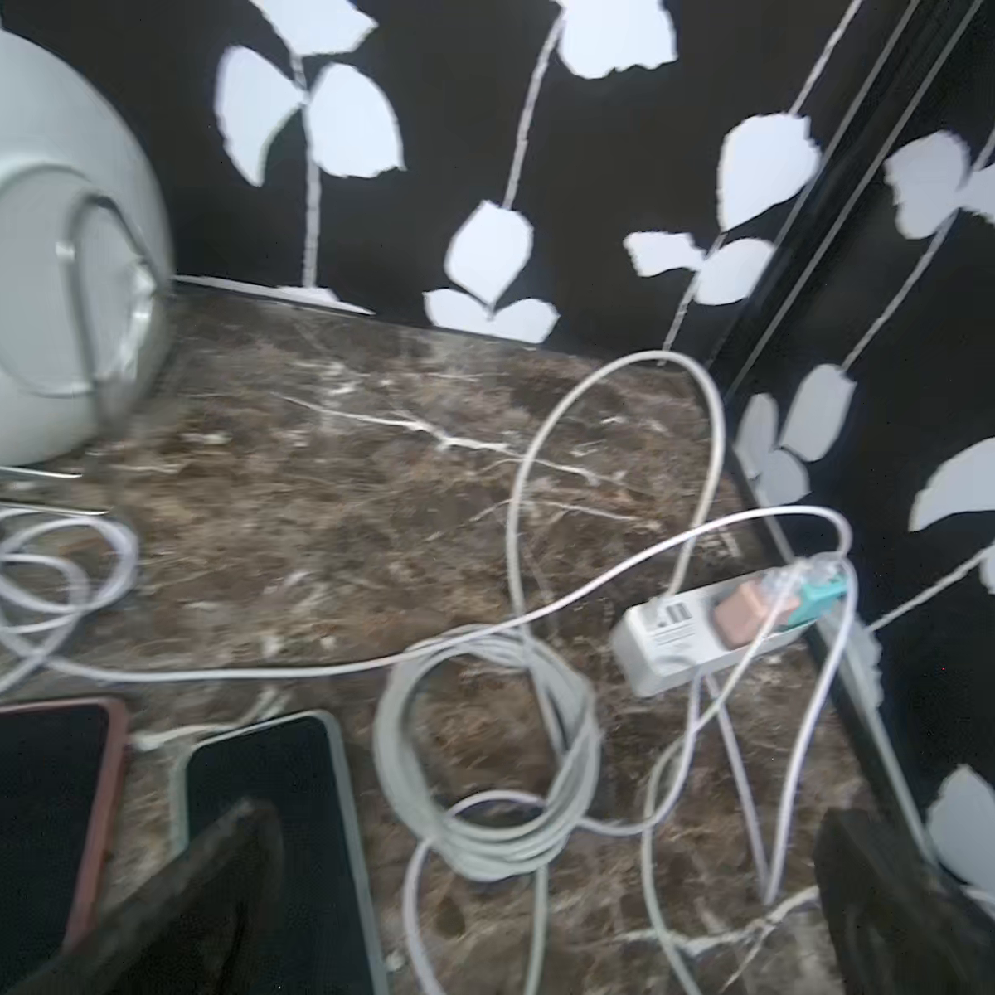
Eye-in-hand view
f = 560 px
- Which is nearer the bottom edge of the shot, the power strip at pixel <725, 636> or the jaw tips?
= the jaw tips
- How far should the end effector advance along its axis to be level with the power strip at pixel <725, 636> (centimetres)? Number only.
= 23.6
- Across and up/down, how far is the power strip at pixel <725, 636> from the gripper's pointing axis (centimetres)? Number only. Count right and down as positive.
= [12.1, 15.0]
